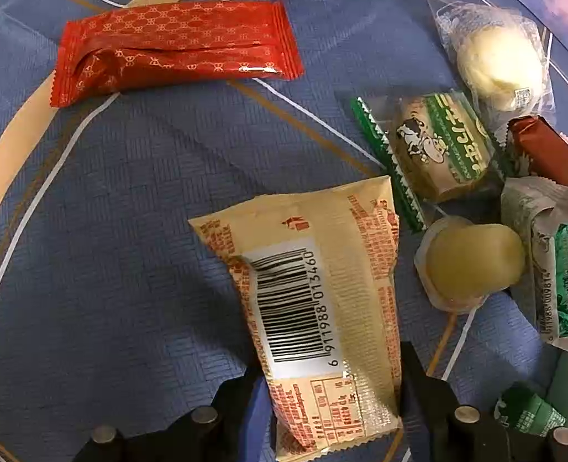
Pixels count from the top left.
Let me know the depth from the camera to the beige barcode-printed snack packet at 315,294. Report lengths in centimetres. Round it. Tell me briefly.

Somewhere near 9 cm.

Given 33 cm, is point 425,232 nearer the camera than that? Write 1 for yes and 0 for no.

1

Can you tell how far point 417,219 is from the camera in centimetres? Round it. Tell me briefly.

Looks like 15 cm.

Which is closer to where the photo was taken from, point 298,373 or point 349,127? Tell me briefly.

Point 298,373.

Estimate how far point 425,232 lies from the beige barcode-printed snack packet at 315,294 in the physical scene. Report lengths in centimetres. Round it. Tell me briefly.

Approximately 9 cm.

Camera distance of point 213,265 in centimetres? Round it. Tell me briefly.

Point 213,265 sits about 14 cm away.

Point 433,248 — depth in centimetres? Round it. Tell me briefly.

14 cm from the camera.

